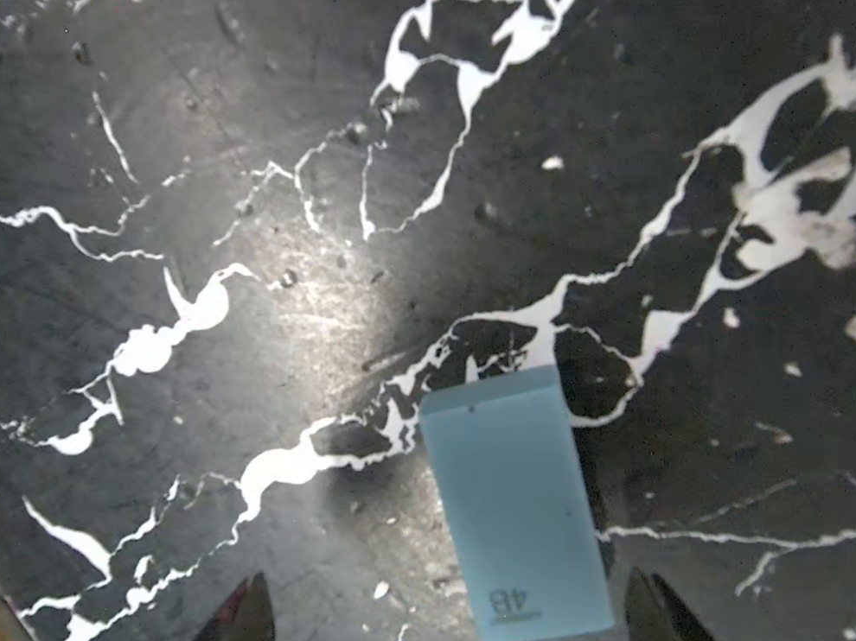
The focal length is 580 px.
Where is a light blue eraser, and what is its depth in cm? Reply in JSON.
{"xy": [492, 425], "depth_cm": 9.7}
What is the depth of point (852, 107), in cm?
9.0
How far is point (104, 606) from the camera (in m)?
0.127
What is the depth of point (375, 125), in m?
0.099
